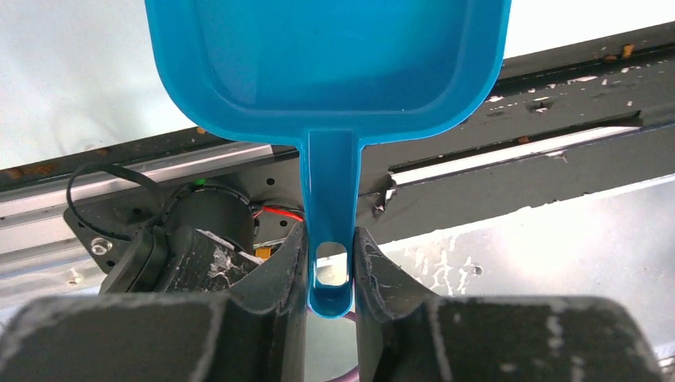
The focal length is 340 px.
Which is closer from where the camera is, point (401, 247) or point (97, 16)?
point (97, 16)

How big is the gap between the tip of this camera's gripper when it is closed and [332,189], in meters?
0.033

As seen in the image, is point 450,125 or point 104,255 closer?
point 450,125

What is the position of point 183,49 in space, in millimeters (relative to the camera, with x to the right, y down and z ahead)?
(-54, -49, 117)

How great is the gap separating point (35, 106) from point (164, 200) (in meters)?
0.095

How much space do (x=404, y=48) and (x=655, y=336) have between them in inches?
25.63

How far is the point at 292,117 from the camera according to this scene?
0.128m

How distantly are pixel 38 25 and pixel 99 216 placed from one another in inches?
5.05

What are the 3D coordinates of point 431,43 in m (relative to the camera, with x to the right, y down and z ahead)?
(0.033, -0.054, 0.123)

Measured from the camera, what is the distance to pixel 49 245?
261 mm

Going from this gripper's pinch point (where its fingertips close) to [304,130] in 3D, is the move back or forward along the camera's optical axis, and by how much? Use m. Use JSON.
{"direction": "back", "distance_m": 0.028}

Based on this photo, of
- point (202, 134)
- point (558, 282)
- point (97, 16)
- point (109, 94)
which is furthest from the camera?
point (558, 282)

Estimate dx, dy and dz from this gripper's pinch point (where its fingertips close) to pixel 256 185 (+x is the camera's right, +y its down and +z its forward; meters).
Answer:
(-0.062, -0.023, 0.113)

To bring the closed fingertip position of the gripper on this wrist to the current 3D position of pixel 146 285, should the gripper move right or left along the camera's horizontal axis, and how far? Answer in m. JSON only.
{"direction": "left", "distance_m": 0.081}

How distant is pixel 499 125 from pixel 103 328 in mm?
298

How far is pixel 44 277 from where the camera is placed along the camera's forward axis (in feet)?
0.888

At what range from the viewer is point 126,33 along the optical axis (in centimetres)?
20.2

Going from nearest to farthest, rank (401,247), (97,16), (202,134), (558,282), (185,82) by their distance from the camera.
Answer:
(185,82)
(97,16)
(202,134)
(401,247)
(558,282)

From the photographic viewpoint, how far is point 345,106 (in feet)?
0.427

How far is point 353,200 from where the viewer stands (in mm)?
123

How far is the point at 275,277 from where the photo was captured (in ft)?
0.285

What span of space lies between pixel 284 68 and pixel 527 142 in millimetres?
250

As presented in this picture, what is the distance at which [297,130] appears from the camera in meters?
0.122

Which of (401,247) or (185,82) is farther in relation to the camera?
(401,247)

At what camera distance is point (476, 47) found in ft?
0.384

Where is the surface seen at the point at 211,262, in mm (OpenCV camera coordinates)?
(-58, 32, 154)

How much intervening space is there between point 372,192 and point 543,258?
0.731ft
